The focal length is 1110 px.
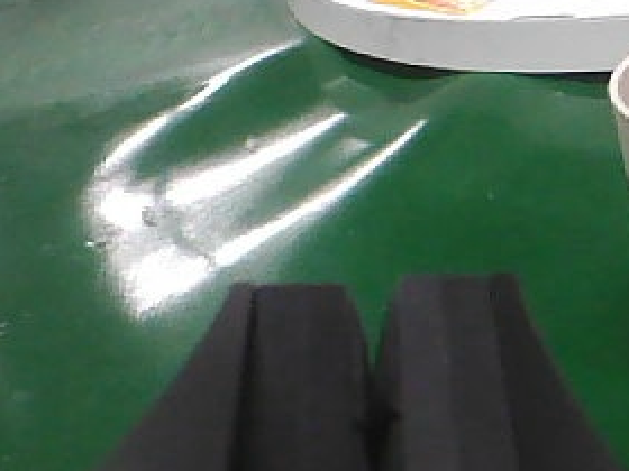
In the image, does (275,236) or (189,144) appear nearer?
(275,236)

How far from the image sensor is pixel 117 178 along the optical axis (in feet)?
1.987

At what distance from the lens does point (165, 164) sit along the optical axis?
605mm

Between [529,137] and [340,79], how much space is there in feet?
0.511

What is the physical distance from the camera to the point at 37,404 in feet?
1.461

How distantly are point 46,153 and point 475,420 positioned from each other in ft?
1.934

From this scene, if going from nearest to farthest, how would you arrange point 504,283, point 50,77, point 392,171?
point 504,283, point 392,171, point 50,77

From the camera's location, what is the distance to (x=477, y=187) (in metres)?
0.501

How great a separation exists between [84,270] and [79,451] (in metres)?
0.130

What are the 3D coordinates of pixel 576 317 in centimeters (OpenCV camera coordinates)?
(9.5, 2.9, 40.5)

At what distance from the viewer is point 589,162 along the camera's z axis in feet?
1.626

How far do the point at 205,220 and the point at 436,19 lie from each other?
0.561 feet

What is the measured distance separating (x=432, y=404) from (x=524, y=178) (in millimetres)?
412

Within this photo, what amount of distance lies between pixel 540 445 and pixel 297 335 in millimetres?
28

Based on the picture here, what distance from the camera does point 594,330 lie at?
396 millimetres

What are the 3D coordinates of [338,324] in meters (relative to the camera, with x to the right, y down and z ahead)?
(0.003, 0.009, 0.113)

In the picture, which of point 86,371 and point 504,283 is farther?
point 86,371

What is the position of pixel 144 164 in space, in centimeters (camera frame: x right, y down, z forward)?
(-9.2, -3.9, 61.2)

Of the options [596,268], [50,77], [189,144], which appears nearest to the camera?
[596,268]

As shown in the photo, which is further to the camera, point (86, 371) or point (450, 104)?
point (450, 104)

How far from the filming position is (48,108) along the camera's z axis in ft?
2.364

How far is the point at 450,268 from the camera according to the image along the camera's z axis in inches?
17.80

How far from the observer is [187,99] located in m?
0.676
